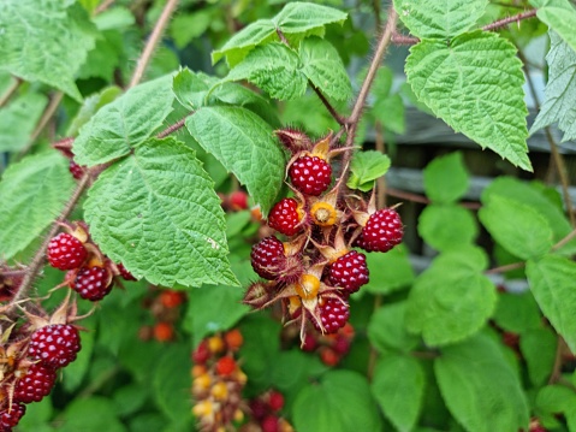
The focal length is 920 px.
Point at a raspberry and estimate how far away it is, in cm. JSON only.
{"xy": [55, 344], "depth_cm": 23.1}
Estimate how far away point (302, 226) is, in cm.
22.3
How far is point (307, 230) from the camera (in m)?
0.222
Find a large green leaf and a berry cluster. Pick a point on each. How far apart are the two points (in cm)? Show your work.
Large green leaf: at (160, 217), depth ≈ 22.9 cm
Berry cluster: at (316, 240), depth ≈ 22.6 cm
Difference in the image plane ≈ 3.9 cm
Depth difference = 22.9 - 22.6 = 0.3 cm
Total distance = √(difference in the image plane² + depth difference²) = √(3.9² + 0.3²) = 3.9 cm
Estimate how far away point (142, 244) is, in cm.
22.7
